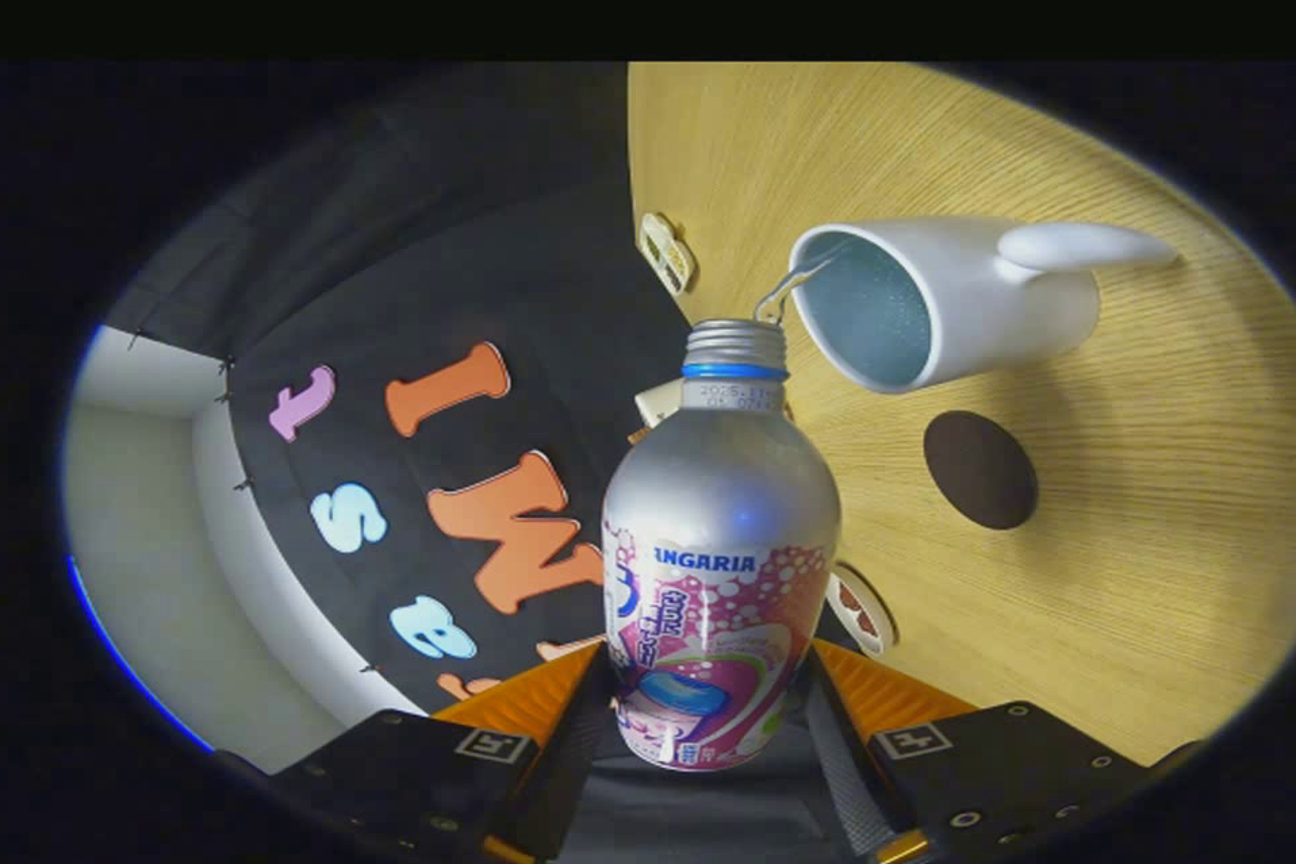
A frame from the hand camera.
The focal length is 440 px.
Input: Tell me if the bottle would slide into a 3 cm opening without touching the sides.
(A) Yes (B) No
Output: (B) No
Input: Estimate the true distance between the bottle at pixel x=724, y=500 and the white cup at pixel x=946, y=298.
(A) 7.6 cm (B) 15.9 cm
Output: (A) 7.6 cm
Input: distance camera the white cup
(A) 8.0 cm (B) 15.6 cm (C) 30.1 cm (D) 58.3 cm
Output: (A) 8.0 cm
